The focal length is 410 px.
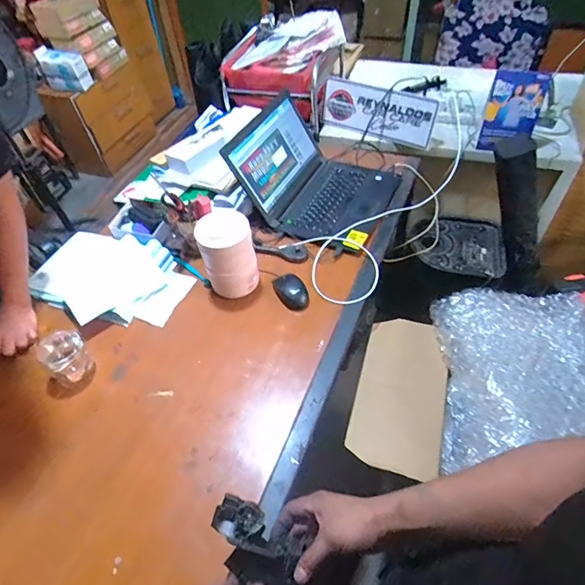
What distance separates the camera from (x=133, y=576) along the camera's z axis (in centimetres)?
63.0

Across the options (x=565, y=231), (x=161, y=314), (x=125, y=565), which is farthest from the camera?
(x=565, y=231)

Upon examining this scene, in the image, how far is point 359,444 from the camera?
2.738 feet

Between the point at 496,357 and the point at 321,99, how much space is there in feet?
3.40

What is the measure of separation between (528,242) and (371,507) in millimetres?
1318

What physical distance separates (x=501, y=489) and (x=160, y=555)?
514mm

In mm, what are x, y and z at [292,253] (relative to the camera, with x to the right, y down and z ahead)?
(-1, -98, 1035)

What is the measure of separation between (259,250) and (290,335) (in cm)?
27.2

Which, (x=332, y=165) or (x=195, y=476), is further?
(x=332, y=165)

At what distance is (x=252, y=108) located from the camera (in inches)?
51.98

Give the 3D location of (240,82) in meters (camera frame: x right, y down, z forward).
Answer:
(-0.172, -0.695, 1.367)

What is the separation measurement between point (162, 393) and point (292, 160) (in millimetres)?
711

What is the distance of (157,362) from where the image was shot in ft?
2.87

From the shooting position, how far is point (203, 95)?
155.8 centimetres

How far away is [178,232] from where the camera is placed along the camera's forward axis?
3.668 feet

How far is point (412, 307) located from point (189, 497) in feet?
3.62

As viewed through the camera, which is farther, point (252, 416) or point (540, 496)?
point (252, 416)

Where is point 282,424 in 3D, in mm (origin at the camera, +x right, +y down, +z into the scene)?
(-18, 244, 763)

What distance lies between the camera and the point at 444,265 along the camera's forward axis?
4.567ft

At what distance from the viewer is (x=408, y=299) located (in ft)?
5.03

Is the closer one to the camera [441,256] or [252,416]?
[252,416]

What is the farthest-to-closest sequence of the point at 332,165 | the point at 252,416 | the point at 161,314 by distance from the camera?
the point at 332,165
the point at 161,314
the point at 252,416

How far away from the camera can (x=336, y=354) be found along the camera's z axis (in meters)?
0.86
